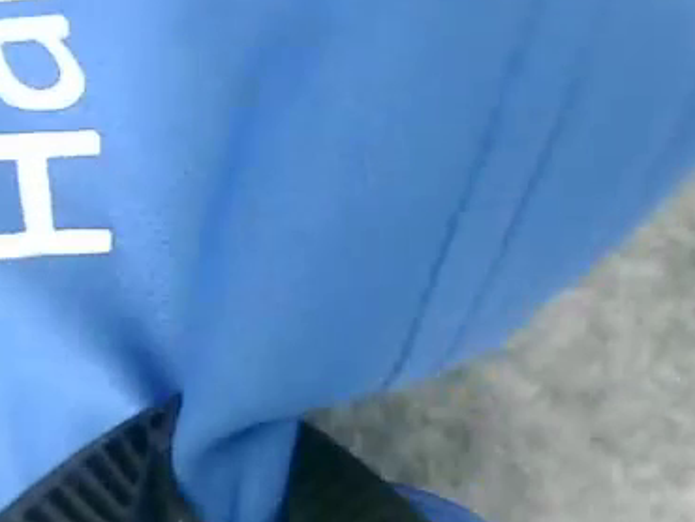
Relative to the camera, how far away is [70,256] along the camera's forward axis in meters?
0.121

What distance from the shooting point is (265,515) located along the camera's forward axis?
11.9cm

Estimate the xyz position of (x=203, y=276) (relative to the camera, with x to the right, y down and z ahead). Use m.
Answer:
(-0.021, 0.002, 0.123)

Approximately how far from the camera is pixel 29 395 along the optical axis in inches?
5.10

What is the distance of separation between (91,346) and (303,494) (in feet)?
0.134

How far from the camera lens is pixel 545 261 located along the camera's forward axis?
0.407 feet

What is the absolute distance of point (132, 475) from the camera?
0.363 ft

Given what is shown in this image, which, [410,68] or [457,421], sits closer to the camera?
[410,68]

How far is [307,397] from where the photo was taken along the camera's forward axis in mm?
128

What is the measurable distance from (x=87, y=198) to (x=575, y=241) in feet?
0.227

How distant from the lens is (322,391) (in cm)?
12.9

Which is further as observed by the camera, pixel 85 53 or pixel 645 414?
pixel 645 414

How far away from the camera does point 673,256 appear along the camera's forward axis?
5.09 inches

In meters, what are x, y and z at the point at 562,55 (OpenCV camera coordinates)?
(0.027, -0.026, 0.111)

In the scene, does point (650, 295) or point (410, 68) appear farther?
point (650, 295)

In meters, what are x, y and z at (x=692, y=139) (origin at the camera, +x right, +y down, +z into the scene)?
(0.046, -0.016, 0.118)

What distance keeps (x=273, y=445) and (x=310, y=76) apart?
5.3 centimetres

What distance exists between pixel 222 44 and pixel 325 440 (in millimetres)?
58

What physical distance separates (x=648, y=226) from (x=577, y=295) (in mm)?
14

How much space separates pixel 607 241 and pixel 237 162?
5.4 cm

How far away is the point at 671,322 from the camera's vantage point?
0.134 metres
